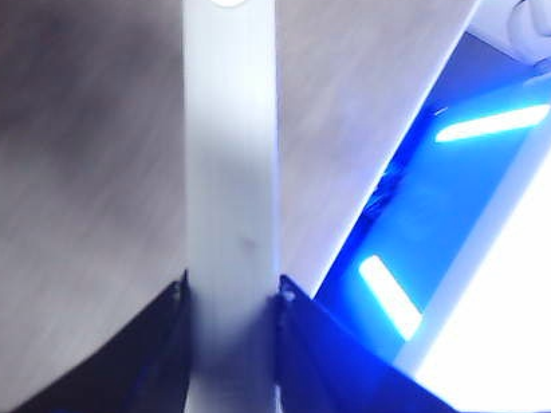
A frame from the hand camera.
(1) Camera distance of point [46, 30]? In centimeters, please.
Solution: Roughly 21.4 cm.
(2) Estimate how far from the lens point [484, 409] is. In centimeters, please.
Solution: Roughly 26.2 cm.
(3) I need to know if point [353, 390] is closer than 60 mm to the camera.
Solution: No.
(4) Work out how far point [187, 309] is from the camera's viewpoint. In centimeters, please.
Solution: Roughly 11.9 cm.
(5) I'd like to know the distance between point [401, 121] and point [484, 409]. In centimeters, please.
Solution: Roughly 12.5 cm.
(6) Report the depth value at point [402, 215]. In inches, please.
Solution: Roughly 31.5 in.
